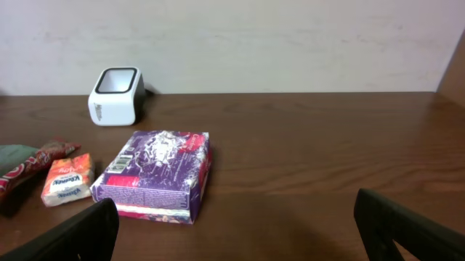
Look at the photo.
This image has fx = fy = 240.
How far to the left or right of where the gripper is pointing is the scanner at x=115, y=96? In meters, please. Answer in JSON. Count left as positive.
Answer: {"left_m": 0.220}
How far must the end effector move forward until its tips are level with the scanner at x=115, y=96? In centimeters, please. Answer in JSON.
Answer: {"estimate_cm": 35.9}
